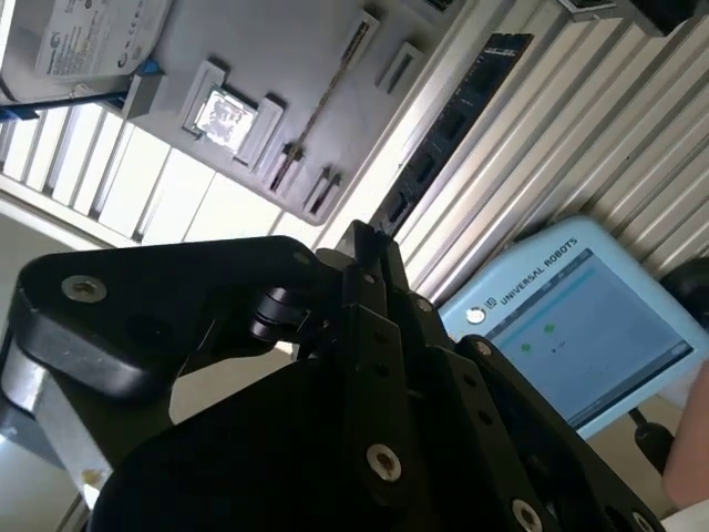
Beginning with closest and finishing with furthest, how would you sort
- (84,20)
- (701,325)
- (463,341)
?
1. (463,341)
2. (84,20)
3. (701,325)

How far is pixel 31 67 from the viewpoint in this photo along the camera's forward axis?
0.672 feet

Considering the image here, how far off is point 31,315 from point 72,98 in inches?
9.59

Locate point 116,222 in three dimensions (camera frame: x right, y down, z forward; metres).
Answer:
(-0.207, -0.038, 0.381)

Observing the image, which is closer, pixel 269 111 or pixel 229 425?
pixel 229 425

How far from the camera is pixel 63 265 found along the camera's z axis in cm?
7.4

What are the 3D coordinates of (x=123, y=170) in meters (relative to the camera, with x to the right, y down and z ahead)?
(-0.191, -0.079, 0.360)

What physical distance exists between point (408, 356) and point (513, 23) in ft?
0.99

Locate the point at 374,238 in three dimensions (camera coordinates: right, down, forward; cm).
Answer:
(0.7, -0.9, 14.9)

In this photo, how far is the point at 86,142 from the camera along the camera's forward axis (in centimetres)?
35.1

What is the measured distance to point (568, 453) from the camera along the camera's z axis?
86 millimetres

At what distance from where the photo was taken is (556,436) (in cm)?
9.0

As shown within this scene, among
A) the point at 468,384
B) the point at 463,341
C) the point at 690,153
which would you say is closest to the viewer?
the point at 468,384

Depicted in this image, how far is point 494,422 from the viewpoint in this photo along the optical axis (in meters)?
0.08

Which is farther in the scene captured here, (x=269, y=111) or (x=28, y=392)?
(x=269, y=111)

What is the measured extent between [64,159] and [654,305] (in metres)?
0.51

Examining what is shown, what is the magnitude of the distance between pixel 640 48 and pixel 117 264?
0.38 metres

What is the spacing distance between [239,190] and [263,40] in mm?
117

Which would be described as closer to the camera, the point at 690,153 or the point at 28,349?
the point at 28,349

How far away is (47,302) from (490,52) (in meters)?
0.14

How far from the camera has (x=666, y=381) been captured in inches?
16.18

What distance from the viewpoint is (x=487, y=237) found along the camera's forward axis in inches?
15.23

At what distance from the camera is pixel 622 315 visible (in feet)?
1.27
